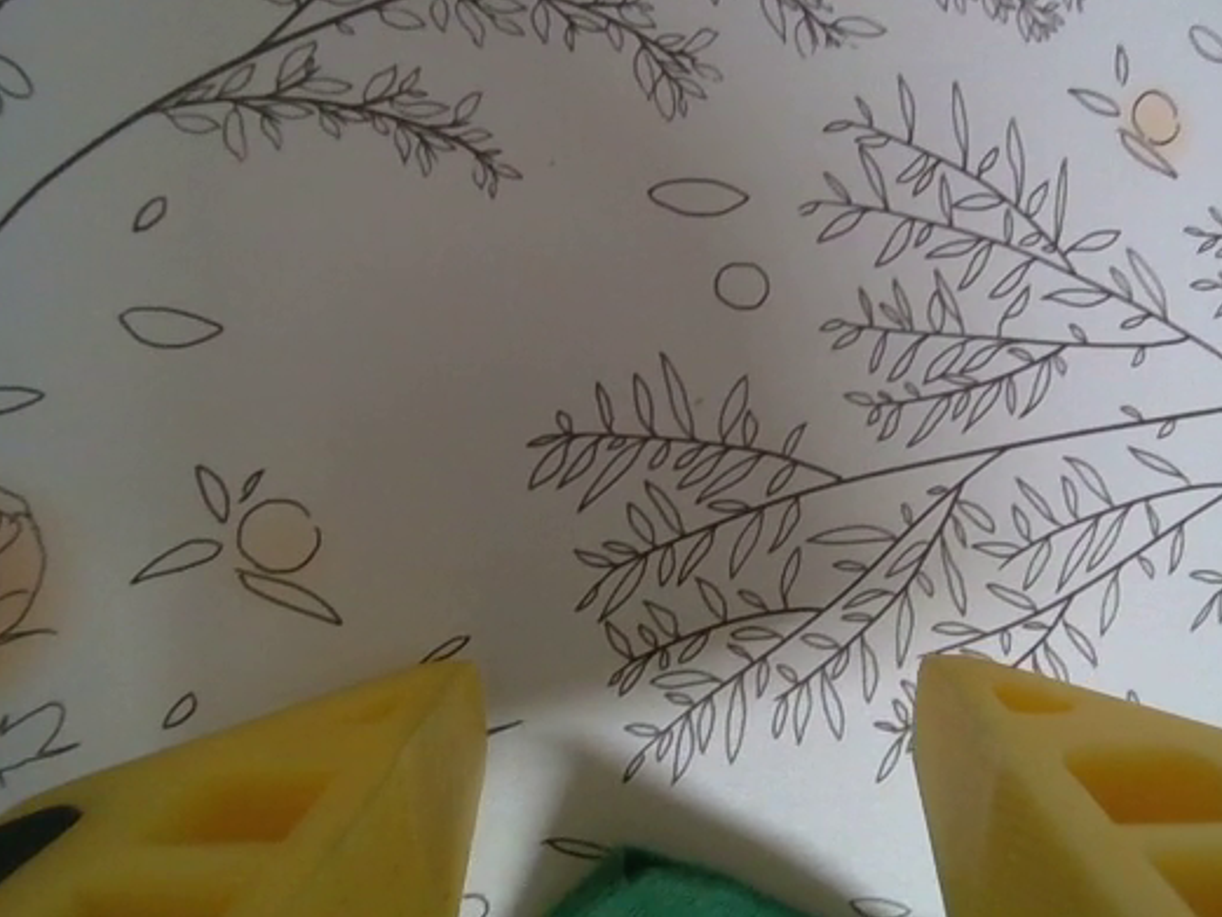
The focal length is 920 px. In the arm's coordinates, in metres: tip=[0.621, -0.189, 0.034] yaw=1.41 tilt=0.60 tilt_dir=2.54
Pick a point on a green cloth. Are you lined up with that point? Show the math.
Green cloth: at (639, 890)
Spot straight below the gripper: (678, 679)
Error right in the picture ≈ -0.005 m
Error up in the picture ≈ -0.022 m
Picture right, in the arm's axes = (cos(yaw), sin(yaw)) = (cos(1.41), sin(1.41)) = (0.160, 0.987)
Picture up, in the arm's axes = (-sin(yaw), cos(yaw)) = (-0.987, 0.160)
Move = error right · picture right + error up · picture up = -0.005 · (0.160, 0.987) + (-0.022) · (-0.987, 0.160) = (0.021, -0.008) m
New position = tip + move = (0.621, -0.189) + (0.021, -0.008) = (0.642, -0.197) m
Length of the move = √(0.021² + (-0.008)²) = 0.022 m
Lined up (within 0.02 m)? 0.022 ≥ 0.02, so no
